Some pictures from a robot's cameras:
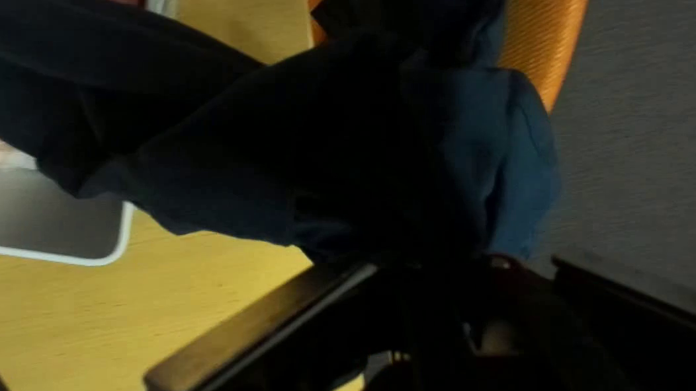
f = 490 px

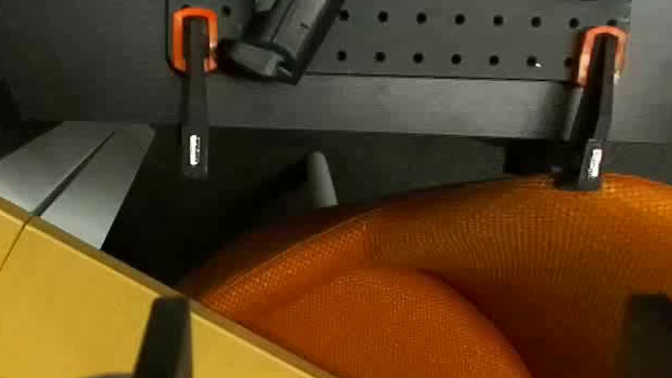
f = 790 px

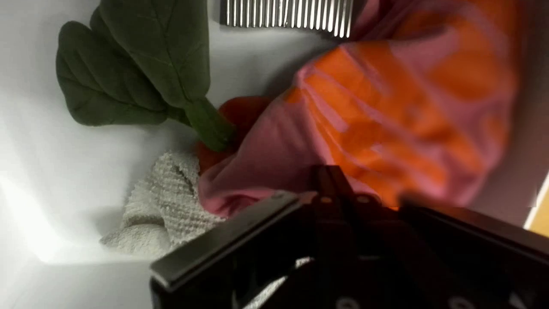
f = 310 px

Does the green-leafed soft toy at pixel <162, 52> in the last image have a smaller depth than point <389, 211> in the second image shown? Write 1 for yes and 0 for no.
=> 1
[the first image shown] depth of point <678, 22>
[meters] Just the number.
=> 1.33
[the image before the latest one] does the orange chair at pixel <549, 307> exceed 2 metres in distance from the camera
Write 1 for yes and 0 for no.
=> 0
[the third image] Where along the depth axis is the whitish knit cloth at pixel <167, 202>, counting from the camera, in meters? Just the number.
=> 0.21
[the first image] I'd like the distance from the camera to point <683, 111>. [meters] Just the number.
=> 1.46
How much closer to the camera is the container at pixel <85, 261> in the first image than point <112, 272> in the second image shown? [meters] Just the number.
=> 0.17
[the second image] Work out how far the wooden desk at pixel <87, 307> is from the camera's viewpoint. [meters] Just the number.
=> 0.55
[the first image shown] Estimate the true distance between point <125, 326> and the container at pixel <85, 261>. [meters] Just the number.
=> 0.28
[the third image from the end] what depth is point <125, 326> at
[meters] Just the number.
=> 0.61
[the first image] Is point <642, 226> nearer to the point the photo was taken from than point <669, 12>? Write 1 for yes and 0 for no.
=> 0
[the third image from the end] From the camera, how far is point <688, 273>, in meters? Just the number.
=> 1.77
